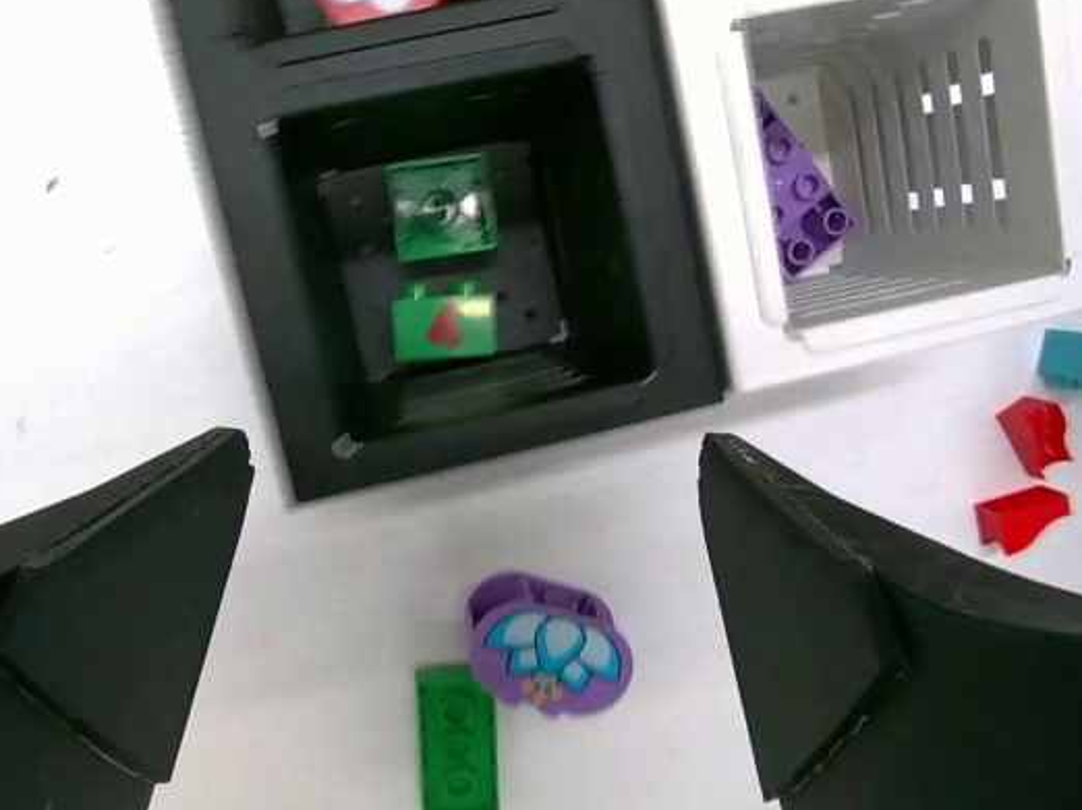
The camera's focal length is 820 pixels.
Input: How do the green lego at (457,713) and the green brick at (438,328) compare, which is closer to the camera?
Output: the green brick
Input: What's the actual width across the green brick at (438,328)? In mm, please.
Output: approx. 20 mm
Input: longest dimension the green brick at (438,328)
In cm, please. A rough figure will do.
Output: approx. 3 cm
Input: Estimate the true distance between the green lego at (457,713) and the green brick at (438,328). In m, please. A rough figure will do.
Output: approx. 0.17 m
